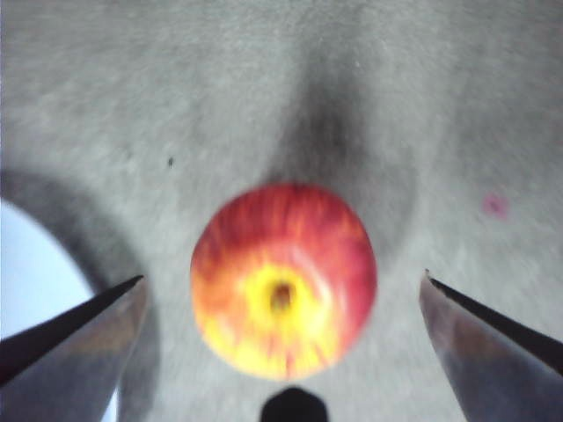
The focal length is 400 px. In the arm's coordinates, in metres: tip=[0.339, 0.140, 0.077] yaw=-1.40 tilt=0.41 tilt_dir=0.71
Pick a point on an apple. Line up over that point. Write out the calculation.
Apple: pixel (284, 277)
Going straight down, the gripper lands at: (291, 282)
Offset right in the picture: about -0.002 m
Offset up in the picture: about 0.002 m
Picture right, in the arm's axes = (cos(yaw), sin(yaw)) = (cos(-1.40), sin(-1.40)) = (0.170, -0.985)
Picture up, in the arm's axes = (-sin(yaw), cos(yaw)) = (0.985, 0.170)
Move = offset right * picture right + offset up * picture up = -0.002 * (0.170, -0.985) + 0.002 * (0.985, 0.170) = (0.002, 0.002) m
Goal = tip + move = (0.339, 0.140) + (0.002, 0.002) = (0.341, 0.142) m
Length of the move = sqrt(0.002^2 + 0.002^2) = 0.003 m
Lined up to begin with (within 0.02 m)? 0.003 < 0.02, so yes
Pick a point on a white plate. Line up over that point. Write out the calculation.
White plate: pixel (32, 287)
Going straight down, the gripper lands at: (291, 282)
Offset right in the picture: about -0.167 m
Offset up in the picture: about -0.024 m
Picture right, in the arm's axes = (cos(yaw), sin(yaw)) = (cos(-1.40), sin(-1.40)) = (0.170, -0.985)
Picture up, in the arm's axes = (-sin(yaw), cos(yaw)) = (0.985, 0.170)
Move = offset right * picture right + offset up * picture up = -0.167 * (0.170, -0.985) + (-0.024) * (0.985, 0.170) = (-0.052, 0.160) m
Goal = tip + move = (0.339, 0.140) + (-0.052, 0.160) = (0.287, 0.300) m
Length of the move = sqrt((-0.052)^2 + 0.160^2) = 0.168 m
Lined up to begin with (within 0.02 m)? 0.168 >= 0.02, so no
